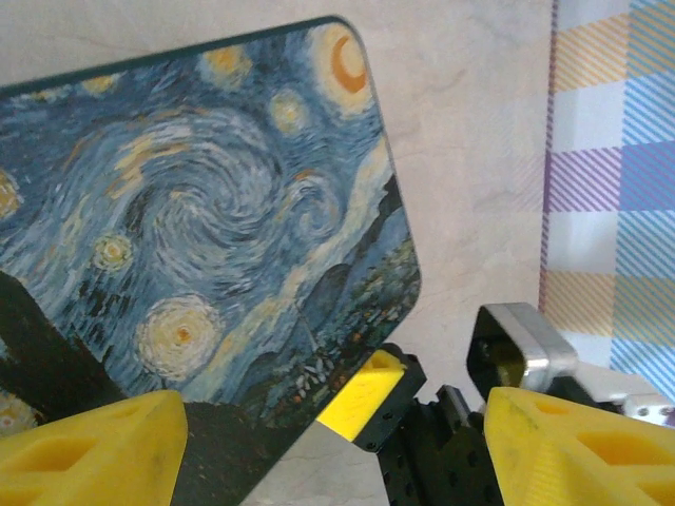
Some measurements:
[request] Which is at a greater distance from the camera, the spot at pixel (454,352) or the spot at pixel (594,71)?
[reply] The spot at pixel (594,71)
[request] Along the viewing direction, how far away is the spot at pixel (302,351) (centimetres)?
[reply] Roughly 14.5 cm
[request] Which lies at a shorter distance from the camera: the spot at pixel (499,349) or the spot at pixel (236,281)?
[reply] The spot at pixel (236,281)
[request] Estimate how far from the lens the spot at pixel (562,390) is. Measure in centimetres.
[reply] Roughly 15.5 cm
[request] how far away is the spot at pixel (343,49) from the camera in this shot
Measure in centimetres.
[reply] Roughly 15.1 cm
